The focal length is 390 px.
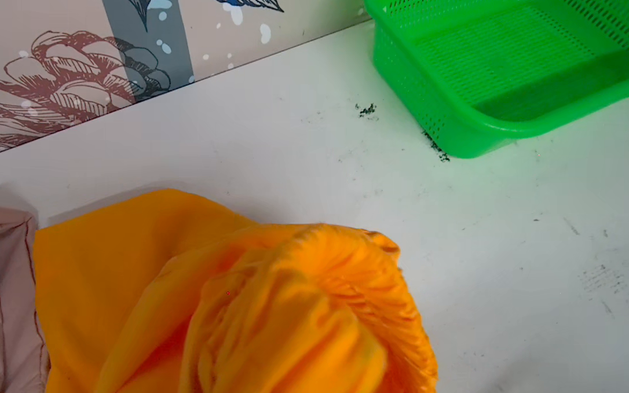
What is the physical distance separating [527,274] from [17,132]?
604 mm

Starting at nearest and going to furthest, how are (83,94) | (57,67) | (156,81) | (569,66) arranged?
(57,67)
(83,94)
(156,81)
(569,66)

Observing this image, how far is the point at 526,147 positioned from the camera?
542 millimetres

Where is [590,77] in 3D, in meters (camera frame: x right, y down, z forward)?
(0.352, -0.147, 0.610)

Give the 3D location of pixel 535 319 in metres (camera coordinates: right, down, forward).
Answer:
(0.207, 0.112, 0.435)

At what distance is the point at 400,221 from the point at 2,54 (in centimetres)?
46.7

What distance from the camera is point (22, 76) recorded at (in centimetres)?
38.9

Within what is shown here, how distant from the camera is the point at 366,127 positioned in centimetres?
52.2

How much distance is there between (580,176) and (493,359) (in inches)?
9.73

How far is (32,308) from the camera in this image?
0.336 m

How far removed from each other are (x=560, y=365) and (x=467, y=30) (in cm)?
42.8

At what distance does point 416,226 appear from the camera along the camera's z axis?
0.464m

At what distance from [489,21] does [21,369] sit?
726 millimetres

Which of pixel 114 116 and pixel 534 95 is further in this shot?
pixel 534 95

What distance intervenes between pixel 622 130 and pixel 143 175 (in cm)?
59.3

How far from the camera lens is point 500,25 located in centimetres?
64.4

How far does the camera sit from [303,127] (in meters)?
0.507

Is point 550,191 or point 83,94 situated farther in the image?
point 550,191

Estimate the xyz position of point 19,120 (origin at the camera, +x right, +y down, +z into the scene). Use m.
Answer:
(-0.364, -0.090, 0.419)

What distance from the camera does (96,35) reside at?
16.11 inches

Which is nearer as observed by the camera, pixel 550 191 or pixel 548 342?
pixel 548 342

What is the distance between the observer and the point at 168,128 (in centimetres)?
47.3

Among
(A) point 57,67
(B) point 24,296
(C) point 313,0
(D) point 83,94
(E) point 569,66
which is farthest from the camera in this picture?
(E) point 569,66
